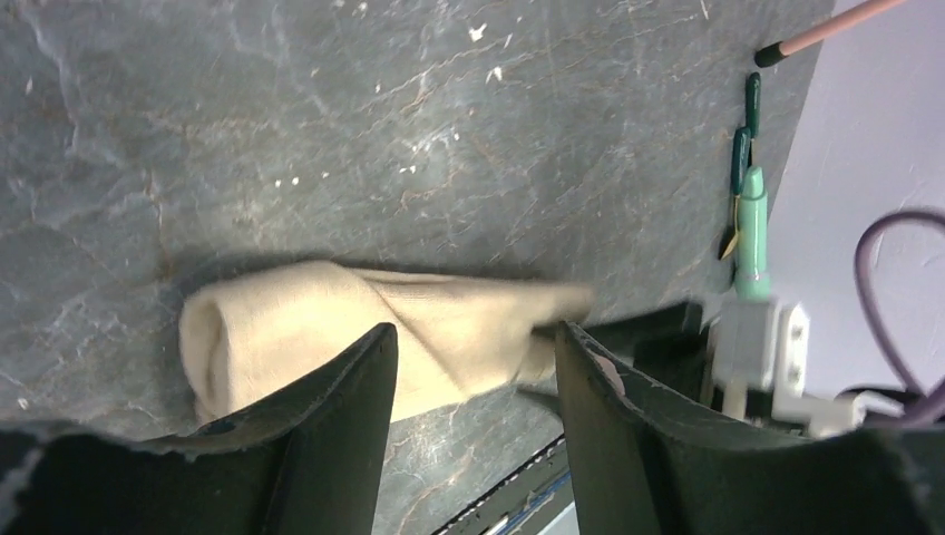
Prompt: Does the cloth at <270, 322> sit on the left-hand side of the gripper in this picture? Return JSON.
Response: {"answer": true}

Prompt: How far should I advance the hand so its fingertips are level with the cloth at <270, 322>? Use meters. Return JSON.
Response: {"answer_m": 0.03}

